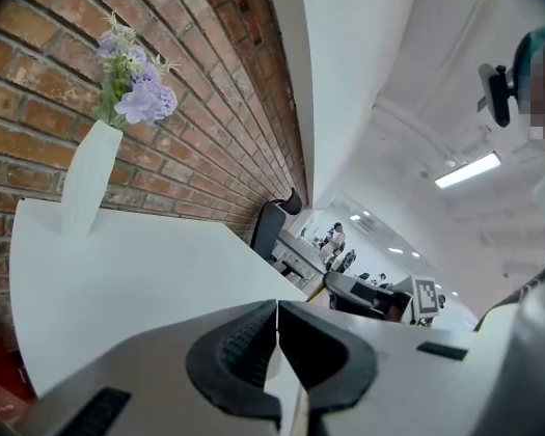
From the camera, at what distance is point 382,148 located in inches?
101.53

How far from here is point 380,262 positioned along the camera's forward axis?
15.666 ft

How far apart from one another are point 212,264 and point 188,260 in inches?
3.36

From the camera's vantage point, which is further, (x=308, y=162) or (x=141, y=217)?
(x=308, y=162)

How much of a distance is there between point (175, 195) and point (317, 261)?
1.79 m

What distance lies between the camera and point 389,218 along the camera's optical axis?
2891mm

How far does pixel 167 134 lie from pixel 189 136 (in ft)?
0.23

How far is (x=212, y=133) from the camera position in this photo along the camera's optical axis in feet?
1.52

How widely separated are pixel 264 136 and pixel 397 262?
6168mm

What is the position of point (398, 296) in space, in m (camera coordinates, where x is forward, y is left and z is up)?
(0.172, -0.179, -0.111)

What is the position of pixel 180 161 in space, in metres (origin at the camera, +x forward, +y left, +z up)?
(0.433, 0.284, 0.175)

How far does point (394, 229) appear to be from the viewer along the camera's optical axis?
112.22 inches

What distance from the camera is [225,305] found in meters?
0.36

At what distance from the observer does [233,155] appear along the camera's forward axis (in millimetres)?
614

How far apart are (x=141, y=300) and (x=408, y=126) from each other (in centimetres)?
265.2

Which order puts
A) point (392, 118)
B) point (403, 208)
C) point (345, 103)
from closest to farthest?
point (345, 103) → point (392, 118) → point (403, 208)

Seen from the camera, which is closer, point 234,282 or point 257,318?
point 257,318

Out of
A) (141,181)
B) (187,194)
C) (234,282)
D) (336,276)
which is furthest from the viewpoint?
(187,194)

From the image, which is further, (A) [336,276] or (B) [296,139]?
(B) [296,139]

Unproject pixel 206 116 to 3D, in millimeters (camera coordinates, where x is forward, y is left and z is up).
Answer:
(406, 198, 302)

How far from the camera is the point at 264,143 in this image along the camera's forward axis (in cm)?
73.4

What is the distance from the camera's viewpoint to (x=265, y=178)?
97.6cm

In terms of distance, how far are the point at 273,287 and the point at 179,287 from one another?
388 mm
